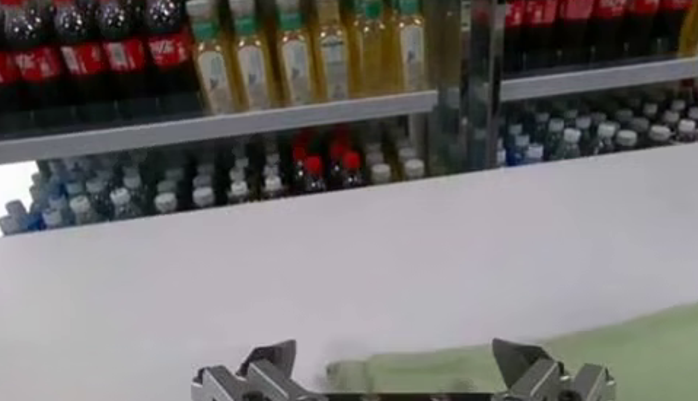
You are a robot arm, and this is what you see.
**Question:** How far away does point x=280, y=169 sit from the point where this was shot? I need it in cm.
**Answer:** 104.8 centimeters.

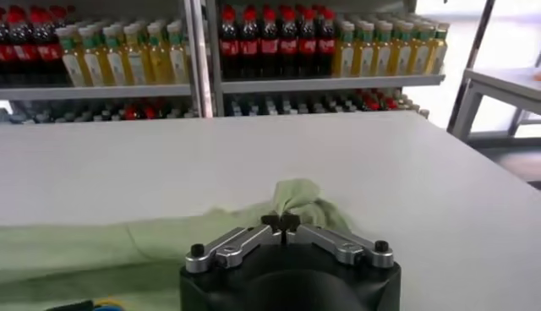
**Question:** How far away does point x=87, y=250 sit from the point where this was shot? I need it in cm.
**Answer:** 25.1 centimeters.

